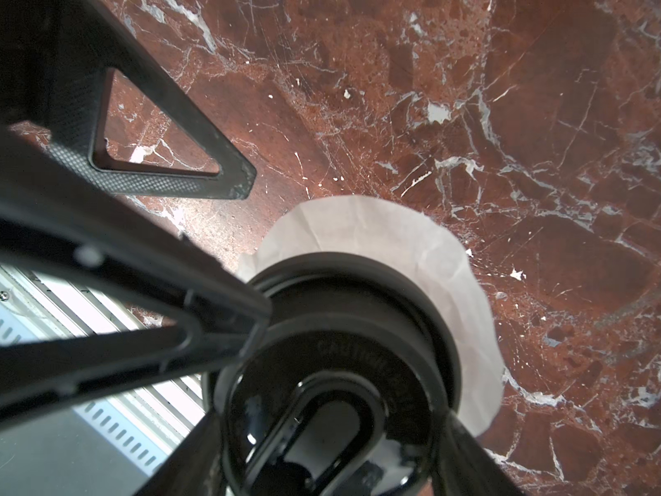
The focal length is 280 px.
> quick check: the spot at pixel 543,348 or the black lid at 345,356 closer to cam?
The black lid at 345,356 is in front.
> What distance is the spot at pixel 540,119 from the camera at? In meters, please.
Around 0.238 meters.
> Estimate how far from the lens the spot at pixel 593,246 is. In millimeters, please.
259 millimeters.
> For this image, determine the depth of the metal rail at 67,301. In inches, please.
11.0 inches.
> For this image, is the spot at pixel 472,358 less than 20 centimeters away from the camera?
Yes.
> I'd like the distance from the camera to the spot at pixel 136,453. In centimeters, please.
That's 31.4 centimeters.
